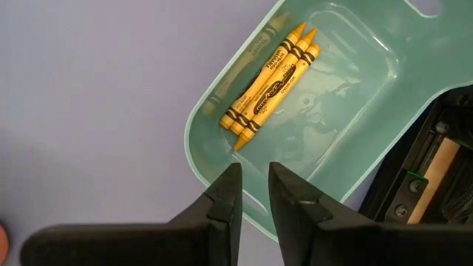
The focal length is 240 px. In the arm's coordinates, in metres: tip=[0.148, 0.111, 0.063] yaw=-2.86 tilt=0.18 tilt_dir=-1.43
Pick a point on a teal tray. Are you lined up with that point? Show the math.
Teal tray: at (340, 96)
Spot straight below the gripper: (248, 141)
Error right in the image ≈ 0.067 m
Error up in the image ≈ 0.033 m
Image right, in the arm's axes = (cos(yaw), sin(yaw)) = (cos(-2.86), sin(-2.86)) = (-0.961, -0.278)
Image up, in the arm's axes = (-sin(yaw), cos(yaw)) = (0.278, -0.961)
Move = error right × image right + error up × image up = 0.067 × (-0.961, -0.278) + 0.033 × (0.278, -0.961) = (-0.055, -0.050) m
New position = tip + move = (0.148, 0.111) + (-0.055, -0.050) = (0.093, 0.061) m
Length of the move = √((-0.055)² + (-0.050)²) = 0.074 m
Lined up (within 0.02 m)? 0.074 ≥ 0.02, so no
